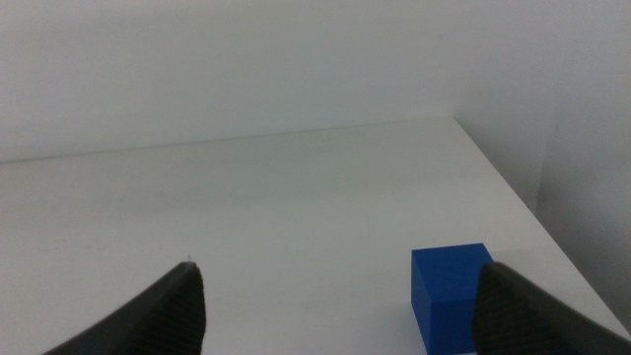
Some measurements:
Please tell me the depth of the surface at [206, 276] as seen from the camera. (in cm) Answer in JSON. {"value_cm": 38.6}
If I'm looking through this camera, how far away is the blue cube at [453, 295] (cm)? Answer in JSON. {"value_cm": 26.5}
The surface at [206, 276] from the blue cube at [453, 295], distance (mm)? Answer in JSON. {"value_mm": 212}
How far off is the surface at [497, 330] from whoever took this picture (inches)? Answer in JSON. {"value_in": 4.1}
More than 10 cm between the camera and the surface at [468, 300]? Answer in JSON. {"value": true}
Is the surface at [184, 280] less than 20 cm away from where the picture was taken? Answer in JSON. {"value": true}
